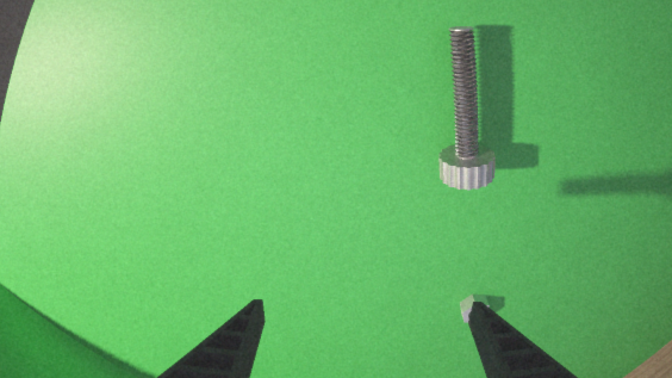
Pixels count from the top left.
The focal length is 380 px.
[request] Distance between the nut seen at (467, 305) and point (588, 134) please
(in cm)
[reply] Roughly 18.4 cm.
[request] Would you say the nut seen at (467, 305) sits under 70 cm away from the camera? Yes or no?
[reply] yes
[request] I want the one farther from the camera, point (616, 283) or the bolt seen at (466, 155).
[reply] It would be point (616, 283).
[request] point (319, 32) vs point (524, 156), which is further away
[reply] Point (524, 156) is further away.
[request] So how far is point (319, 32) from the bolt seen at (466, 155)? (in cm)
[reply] Approximately 12.2 cm.
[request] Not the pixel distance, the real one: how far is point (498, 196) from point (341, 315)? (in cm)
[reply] Roughly 18.0 cm in a straight line.
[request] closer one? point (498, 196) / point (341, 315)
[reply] I'd say point (498, 196).
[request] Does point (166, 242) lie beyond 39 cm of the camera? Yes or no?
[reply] no
